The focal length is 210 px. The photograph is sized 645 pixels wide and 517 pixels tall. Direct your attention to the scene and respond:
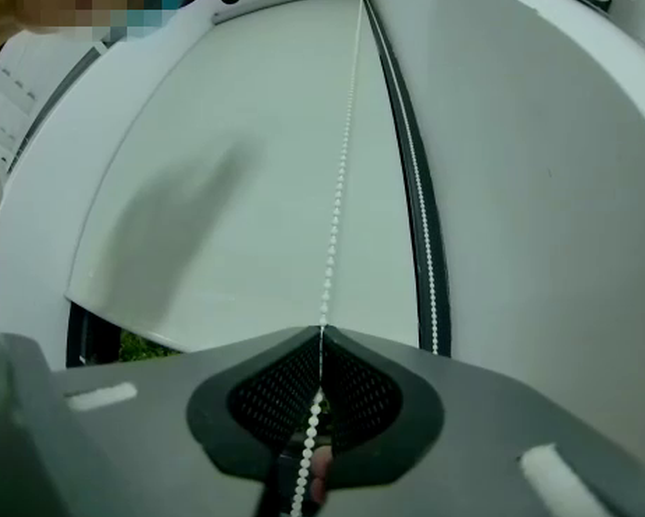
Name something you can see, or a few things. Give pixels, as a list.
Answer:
- blind [179,227]

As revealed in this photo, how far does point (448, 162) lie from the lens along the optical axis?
0.20 m

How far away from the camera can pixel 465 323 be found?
0.601 ft

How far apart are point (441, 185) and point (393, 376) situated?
0.24 metres

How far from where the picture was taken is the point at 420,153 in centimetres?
26.6

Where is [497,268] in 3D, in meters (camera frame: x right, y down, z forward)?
(0.132, 0.012, 0.133)

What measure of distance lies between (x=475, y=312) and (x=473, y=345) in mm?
32

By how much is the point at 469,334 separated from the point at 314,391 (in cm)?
15.7

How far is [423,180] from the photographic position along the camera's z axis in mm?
255

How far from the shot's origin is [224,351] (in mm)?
78

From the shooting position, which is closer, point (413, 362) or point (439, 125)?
point (413, 362)

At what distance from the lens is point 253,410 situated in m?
0.06

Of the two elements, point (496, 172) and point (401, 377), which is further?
point (496, 172)

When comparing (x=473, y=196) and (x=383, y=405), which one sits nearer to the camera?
(x=383, y=405)

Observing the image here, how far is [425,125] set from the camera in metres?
0.25

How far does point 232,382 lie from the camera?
0.192ft

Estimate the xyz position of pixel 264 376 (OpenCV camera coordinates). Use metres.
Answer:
(-0.020, 0.041, 0.068)

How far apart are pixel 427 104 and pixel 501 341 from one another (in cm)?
29.7
